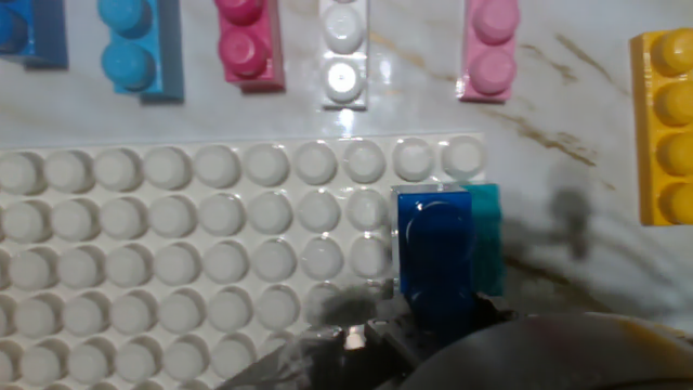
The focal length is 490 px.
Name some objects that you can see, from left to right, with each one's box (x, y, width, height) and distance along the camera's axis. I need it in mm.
white studded baseplate: [0, 133, 485, 257]; 319 mm
blue toy brick: [0, 0, 68, 68]; 306 mm
light blue toy brick: [97, 0, 87, 101]; 291 mm
magenta toy brick: [215, 0, 70, 92]; 288 mm
white studded baseplate: [319, 0, 50, 109]; 304 mm
light pink toy brick: [458, 0, 62, 103]; 303 mm
blue toy brick: [462, 184, 44, 112]; 275 mm
yellow toy brick: [630, 28, 63, 197]; 308 mm

